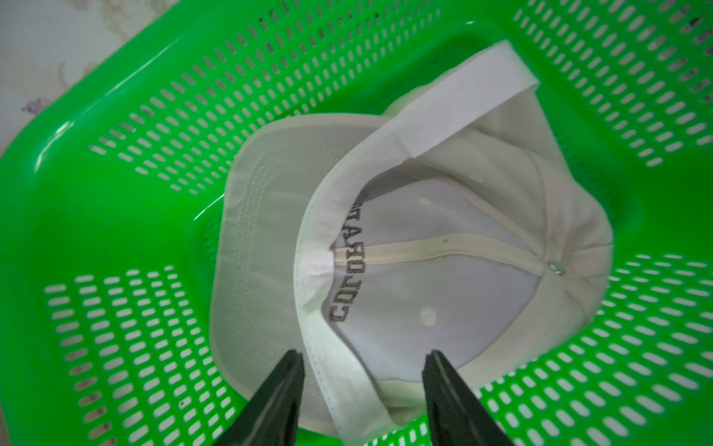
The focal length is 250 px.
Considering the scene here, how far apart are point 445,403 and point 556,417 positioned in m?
0.082

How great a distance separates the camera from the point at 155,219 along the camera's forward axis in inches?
7.05

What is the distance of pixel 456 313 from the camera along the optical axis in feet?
0.413

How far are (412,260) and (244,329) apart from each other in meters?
0.136

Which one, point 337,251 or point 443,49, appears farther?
point 443,49

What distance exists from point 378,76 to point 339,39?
4.2 centimetres

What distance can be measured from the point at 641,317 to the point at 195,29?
0.257 m

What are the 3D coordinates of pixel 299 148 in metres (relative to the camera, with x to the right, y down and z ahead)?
(-0.041, -0.048, 0.175)

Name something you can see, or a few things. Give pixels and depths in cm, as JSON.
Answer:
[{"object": "white baseball cap", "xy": [424, 270], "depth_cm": 13.8}, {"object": "green basket", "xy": [116, 193], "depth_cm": 15.8}]

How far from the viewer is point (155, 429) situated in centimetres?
13.4

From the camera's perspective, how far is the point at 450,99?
0.156 meters

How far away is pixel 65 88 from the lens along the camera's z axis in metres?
0.224

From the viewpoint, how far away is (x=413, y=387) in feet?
0.446

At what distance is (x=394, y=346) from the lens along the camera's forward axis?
5.52 inches

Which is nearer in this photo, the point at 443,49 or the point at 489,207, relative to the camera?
the point at 489,207

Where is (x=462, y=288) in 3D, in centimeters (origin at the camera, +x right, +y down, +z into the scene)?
(5.2, 3.1, 12.5)

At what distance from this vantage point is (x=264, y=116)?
0.585 feet

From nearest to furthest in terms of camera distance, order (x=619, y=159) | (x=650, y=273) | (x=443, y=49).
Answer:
1. (x=650, y=273)
2. (x=619, y=159)
3. (x=443, y=49)
